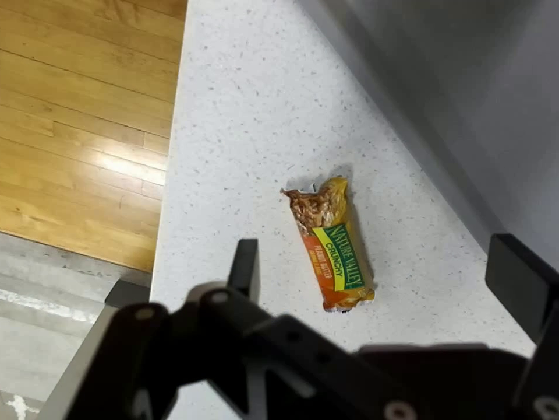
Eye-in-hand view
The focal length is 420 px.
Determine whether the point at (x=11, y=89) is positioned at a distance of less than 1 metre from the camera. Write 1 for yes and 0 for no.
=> 0
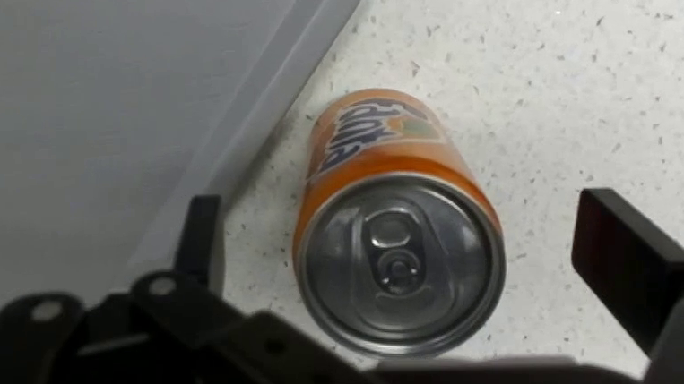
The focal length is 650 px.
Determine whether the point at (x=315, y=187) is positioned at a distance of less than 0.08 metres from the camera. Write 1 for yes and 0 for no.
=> 0
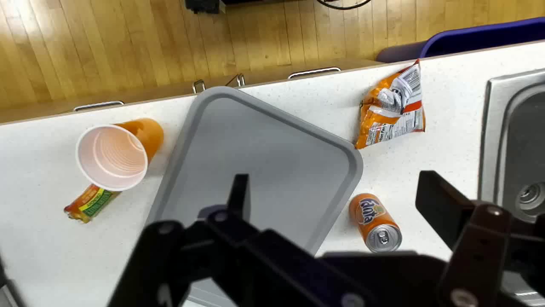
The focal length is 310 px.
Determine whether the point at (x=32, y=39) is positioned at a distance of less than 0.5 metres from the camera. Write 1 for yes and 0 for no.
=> 0
